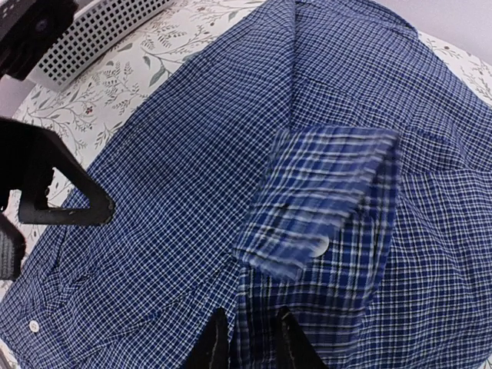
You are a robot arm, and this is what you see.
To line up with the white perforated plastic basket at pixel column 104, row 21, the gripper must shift left.
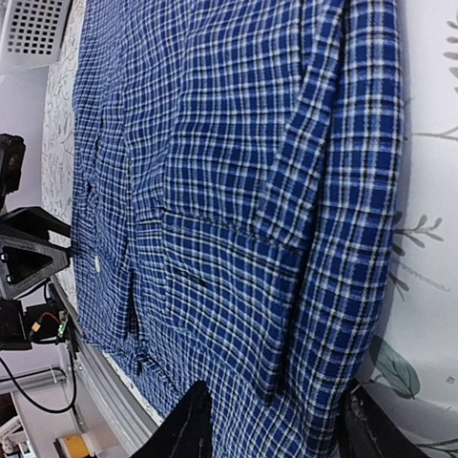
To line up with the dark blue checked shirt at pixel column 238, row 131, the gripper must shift left.
